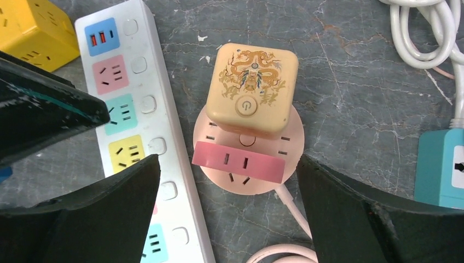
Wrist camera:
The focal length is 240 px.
<question>Suppose the arm on whichever side of the frame is closer handles the yellow cube at 33,27. Is that the left-side arm?</question>
<answer>Yes.</answer>
<question>Answer false or true: in the wrist camera view, the gripper is to the right of the yellow cube at 33,27.</question>
<answer>True.</answer>
<question>Answer false or true: the flat pink plug at 241,161 is to the left of the teal strip at 440,167.</question>
<answer>True.</answer>
<question>To carry the cream cube plug at 253,87 over to the teal strip at 440,167, should the arm head toward the right side of the frame?</question>
<answer>Yes.</answer>
<question>If you crop this photo a little at a time from the top edge, which of the flat pink plug at 241,161 or the yellow cube at 33,27 gets cut off first?</question>
<answer>The yellow cube.</answer>
